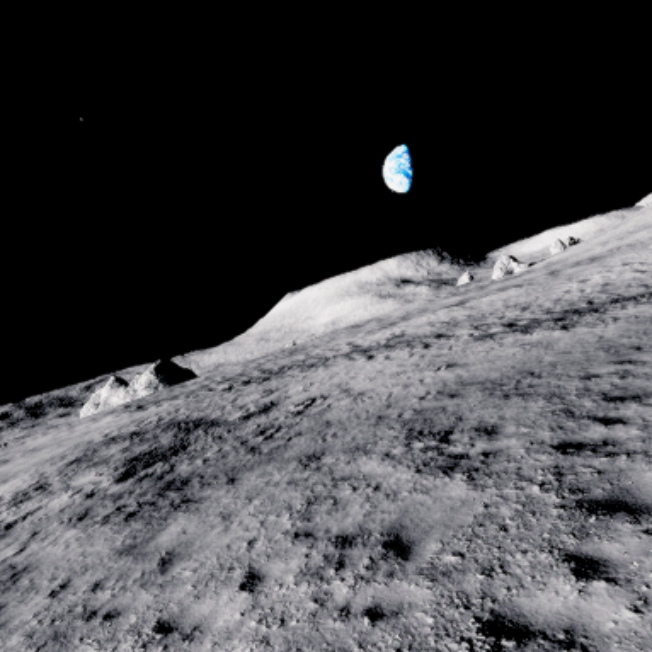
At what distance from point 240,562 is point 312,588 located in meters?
1.83

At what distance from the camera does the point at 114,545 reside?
10.8m

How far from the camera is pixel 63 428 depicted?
2544 inches

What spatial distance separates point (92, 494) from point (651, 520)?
51.8 feet

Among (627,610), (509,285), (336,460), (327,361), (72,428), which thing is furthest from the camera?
(72,428)

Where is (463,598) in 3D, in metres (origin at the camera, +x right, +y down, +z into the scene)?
(1.31, 2.54, 5.07)

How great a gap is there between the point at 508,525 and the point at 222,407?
85.3 ft

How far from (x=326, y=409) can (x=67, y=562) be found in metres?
9.36

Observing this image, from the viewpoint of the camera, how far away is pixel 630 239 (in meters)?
53.1

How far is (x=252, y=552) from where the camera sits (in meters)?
8.05

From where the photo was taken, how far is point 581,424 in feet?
28.2

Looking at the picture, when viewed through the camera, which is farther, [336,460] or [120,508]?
[120,508]

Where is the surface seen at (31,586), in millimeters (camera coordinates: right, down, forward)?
(-4969, 4455, 10045)

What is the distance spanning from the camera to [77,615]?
7996 mm

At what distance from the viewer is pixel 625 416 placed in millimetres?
8277

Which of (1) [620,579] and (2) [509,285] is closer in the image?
(1) [620,579]

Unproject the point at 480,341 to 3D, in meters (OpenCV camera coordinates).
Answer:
(6.89, 0.69, 23.41)

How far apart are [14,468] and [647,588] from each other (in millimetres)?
36687

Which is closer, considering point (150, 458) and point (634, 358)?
point (634, 358)

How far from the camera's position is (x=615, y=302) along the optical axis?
2182 cm

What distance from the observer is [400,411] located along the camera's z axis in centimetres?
1434

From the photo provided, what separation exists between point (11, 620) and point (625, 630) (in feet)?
28.2

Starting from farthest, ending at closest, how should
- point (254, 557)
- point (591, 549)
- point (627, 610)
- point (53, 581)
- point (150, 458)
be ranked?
point (150, 458), point (53, 581), point (254, 557), point (591, 549), point (627, 610)
